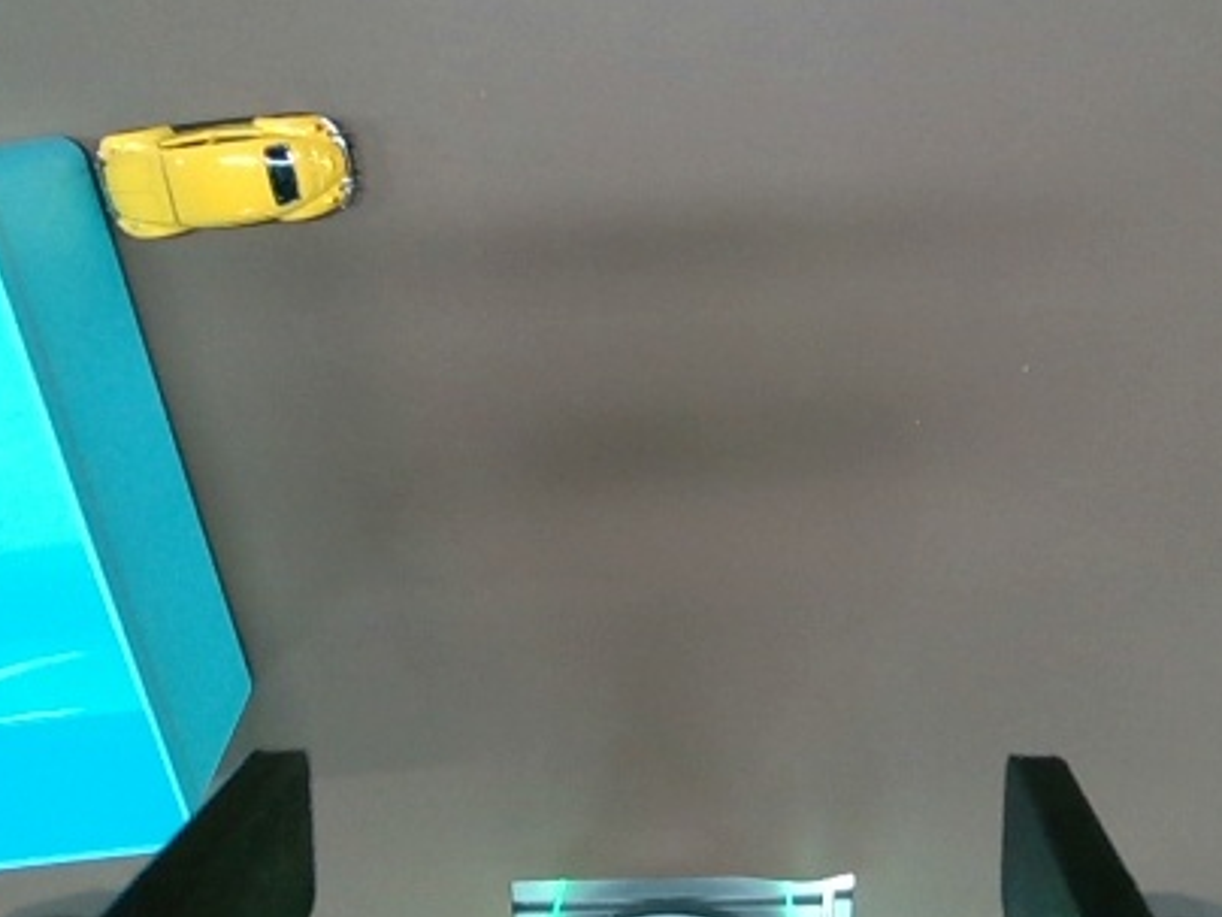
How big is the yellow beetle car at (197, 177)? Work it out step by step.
True size ≈ 10.9 cm
Edge pixels: (104, 188), (351, 159)
Size in the image = sqrt((351 - 104)^2 + (188 - 159)^2) = 249 px
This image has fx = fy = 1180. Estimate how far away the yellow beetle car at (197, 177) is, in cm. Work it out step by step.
Depth = focal length * true size / size in the image = 1180 * 10.9 / 249 = 51.7 cm
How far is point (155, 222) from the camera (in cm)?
51.9
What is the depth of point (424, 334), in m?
0.560
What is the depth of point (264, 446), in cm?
57.8
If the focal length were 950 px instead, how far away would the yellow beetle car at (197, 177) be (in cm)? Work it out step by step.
Depth = focal length * true size / size in the image = 950 * 10.9 / 249 = 41.6 cm
